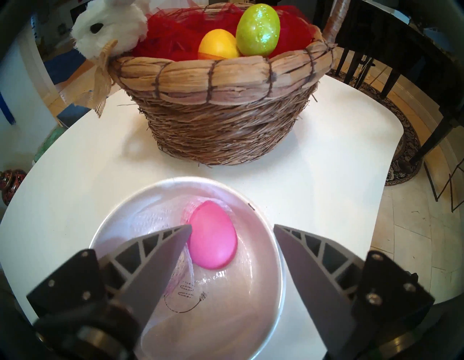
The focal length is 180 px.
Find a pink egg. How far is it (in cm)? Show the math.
Location: (213, 239)
Edge pixels: (212, 269), (213, 201)
Span in pixels = sqrt((213 - 212)**2 + (269 - 201)**2) = 68 px
True span ~ 5.1 cm
Distance from the camera = focal length * true span / span in pixels = 180 * 5.1 / 68 = 13.5 cm
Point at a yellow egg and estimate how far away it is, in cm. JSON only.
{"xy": [217, 45], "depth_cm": 13.2}
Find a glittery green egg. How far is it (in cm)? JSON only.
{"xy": [259, 27], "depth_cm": 11.5}
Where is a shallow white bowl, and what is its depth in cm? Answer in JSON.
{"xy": [260, 314], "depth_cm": 10.1}
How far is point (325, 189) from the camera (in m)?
0.202
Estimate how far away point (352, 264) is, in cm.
7.0
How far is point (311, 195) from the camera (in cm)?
19.7
